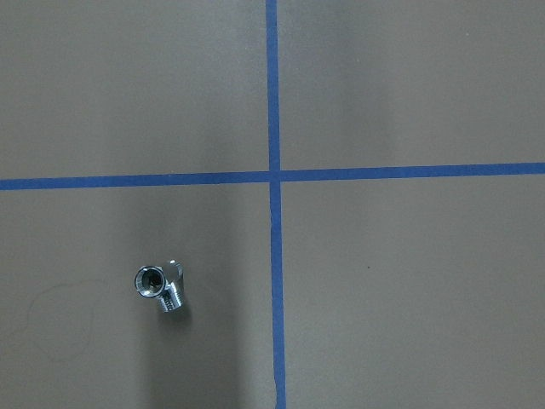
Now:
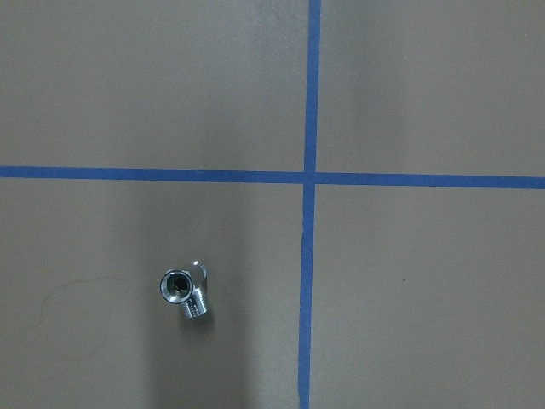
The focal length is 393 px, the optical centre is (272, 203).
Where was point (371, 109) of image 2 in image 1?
[330, 109]
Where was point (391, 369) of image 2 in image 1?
[361, 353]
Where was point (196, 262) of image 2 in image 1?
[172, 261]
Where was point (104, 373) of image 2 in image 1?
[89, 371]
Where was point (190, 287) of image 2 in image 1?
[163, 282]
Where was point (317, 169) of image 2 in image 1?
[281, 168]
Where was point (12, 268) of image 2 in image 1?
out of view
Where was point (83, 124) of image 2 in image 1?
[61, 137]
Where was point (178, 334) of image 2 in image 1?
[158, 330]
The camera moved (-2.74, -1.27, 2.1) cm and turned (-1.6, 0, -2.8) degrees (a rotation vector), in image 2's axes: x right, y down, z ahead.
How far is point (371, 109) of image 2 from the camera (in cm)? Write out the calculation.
In image 1: (330, 109)
Lens distortion: small
Corrected for the turn = (330, 109) rotated by (1.6, 0, 2.8) degrees = (335, 100)
Parallax in x = 335 - 371 = -36 px
Pixels from centre = 335 - 272 = 63 px
Depth = (focal length * move right - pixels from centre * move ahead) / parallax = (393 * (-2.74) - 63 * 2.1) / (-36) = (-1076.82 - 132.3) / (-36) = -1209.12 / (-36) = 33.6 cm
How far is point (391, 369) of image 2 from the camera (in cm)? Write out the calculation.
In image 1: (361, 353)
Lens distortion: small
Corrected for the turn = (361, 353) rotated by (1.6, 0, 2.8) degrees = (353, 345)
Parallax in x = 353 - 391 = -38 px
Pixels from centre = 353 - 272 = 81 px
Depth = (focal length * move right - pixels from centre * move ahead) / parallax = (393 * (-2.74) - 81 * 2.1) / (-38) = (-1076.82 - 170.1) / (-38) = -1246.92 / (-38) = 32.8 cm
